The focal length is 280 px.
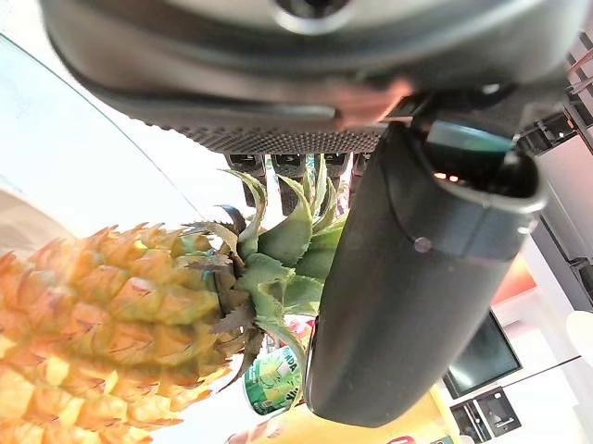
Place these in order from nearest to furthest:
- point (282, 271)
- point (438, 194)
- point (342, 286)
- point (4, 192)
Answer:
1. point (438, 194)
2. point (342, 286)
3. point (282, 271)
4. point (4, 192)

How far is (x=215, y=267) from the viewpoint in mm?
90

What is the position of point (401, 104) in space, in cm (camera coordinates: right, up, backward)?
(1.9, 2.6, -5.7)

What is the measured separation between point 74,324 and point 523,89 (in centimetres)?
12.2

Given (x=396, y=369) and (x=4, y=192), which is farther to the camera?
(x=4, y=192)

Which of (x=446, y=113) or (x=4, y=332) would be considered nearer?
(x=446, y=113)

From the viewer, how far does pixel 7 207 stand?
0.15m

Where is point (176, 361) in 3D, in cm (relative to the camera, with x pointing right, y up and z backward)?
(-4.2, -4.0, -8.8)

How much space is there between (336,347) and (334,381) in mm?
13

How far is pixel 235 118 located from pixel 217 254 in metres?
0.05

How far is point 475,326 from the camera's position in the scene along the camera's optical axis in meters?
0.06

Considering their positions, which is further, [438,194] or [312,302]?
[312,302]

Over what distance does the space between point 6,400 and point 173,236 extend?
2.47 inches

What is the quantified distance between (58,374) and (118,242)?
40 mm

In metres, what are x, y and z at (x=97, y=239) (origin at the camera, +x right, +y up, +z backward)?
(-0.069, -0.002, -0.092)

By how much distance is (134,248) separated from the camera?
90 millimetres

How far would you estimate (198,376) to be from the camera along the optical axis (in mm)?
93

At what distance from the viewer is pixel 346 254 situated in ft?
0.21

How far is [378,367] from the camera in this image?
0.226 ft

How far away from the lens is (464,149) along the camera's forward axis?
0.06m

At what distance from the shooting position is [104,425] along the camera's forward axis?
0.283 feet

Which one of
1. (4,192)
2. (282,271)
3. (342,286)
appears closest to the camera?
(342,286)

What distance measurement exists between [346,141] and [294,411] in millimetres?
247
